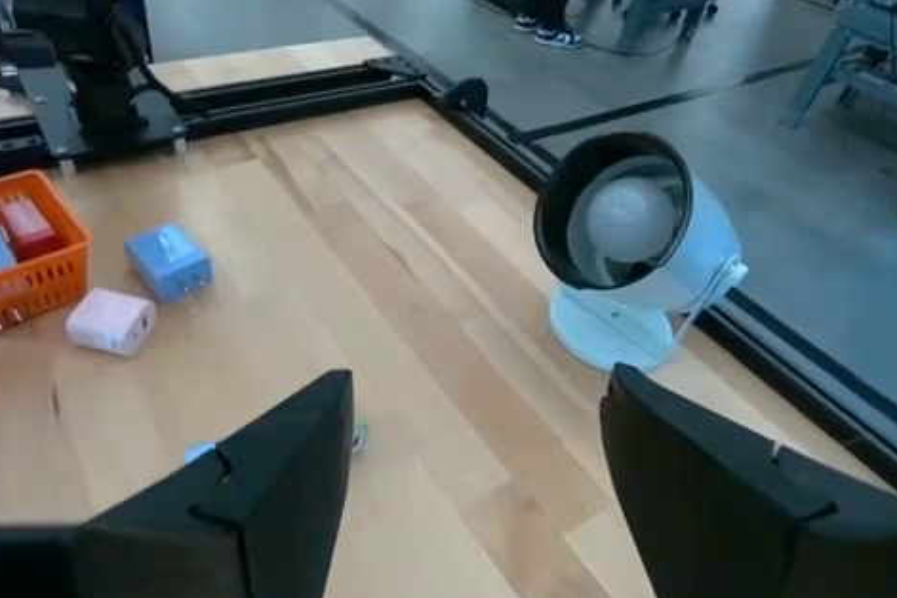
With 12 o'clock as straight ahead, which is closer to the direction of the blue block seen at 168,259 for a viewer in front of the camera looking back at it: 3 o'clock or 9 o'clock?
3 o'clock
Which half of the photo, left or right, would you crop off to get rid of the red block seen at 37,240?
left
